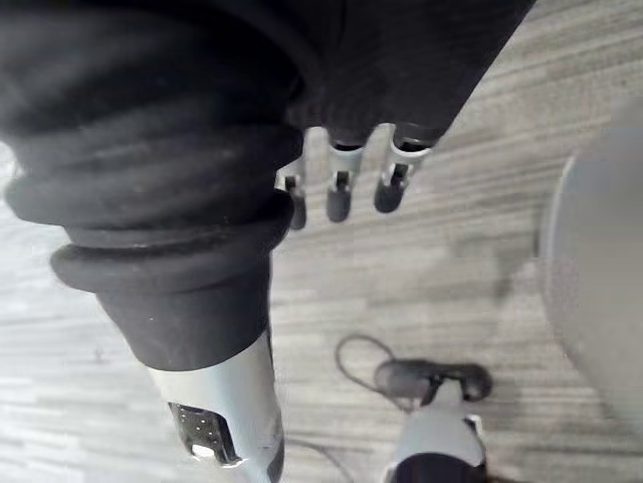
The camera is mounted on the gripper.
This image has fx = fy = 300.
Answer this for the image: the spot at pixel (28, 74) closer to the camera than the spot at pixel (508, 262)?
A. No
B. Yes
B.
Judging from the image, how far is the spot at pixel (508, 262) from the spot at pixel (300, 267)?
A. 39.3cm
B. 59.0cm
C. 88.5cm
D. 132.7cm
A.
Where along the depth axis is the spot at pixel (352, 143), counting from the camera?
A. 49.3cm
B. 100.9cm
C. 24.1cm
D. 11.8cm
D.
Would the spot at pixel (300, 267) be farther from the viewpoint than the spot at pixel (76, 395)?
A. Yes
B. No
B.
What is the distance between the spot at pixel (301, 425) and the spot at pixel (354, 340), measured point to point?
A. 48.2cm
B. 206.4cm
C. 99.8cm
D. 23.3cm
D.
